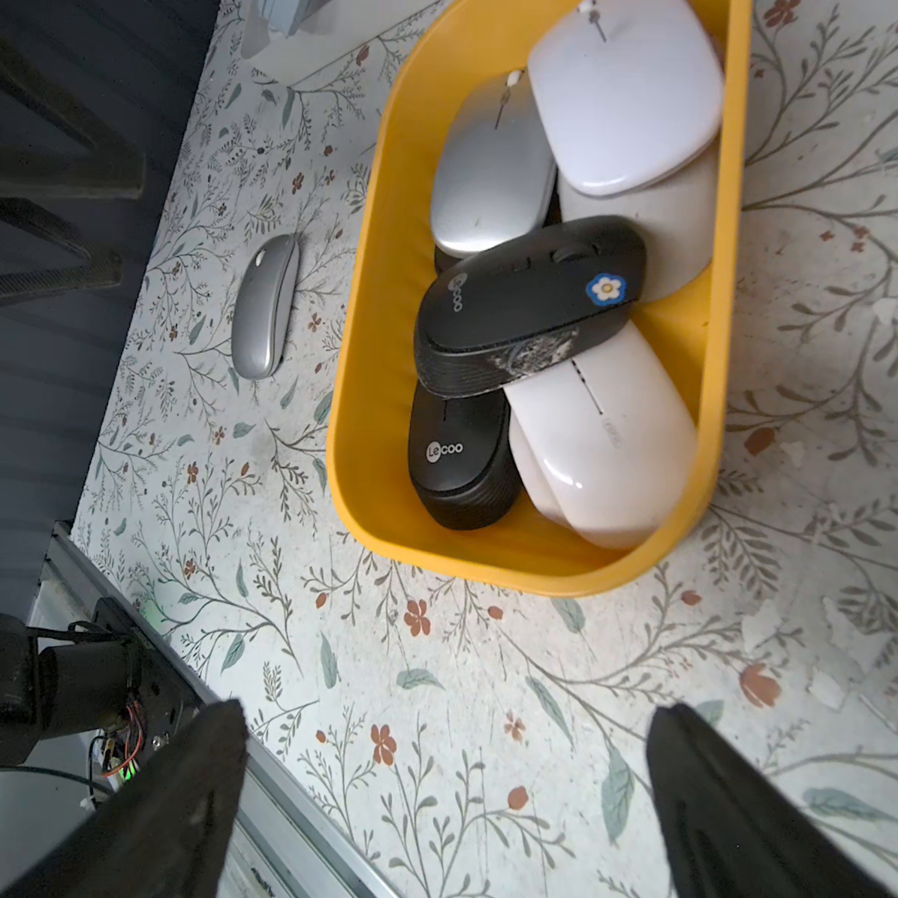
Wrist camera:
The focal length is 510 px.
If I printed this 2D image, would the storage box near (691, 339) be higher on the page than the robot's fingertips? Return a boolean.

true

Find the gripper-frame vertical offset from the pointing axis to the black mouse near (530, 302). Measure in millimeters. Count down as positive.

-49

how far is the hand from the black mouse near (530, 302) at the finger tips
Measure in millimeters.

132

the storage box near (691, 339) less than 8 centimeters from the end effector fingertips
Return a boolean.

false

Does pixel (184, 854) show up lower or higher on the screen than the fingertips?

lower

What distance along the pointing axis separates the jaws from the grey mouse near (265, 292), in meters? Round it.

0.33

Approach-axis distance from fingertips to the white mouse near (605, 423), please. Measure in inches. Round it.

4

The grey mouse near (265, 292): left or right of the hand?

left

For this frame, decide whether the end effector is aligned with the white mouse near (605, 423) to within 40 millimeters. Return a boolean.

false

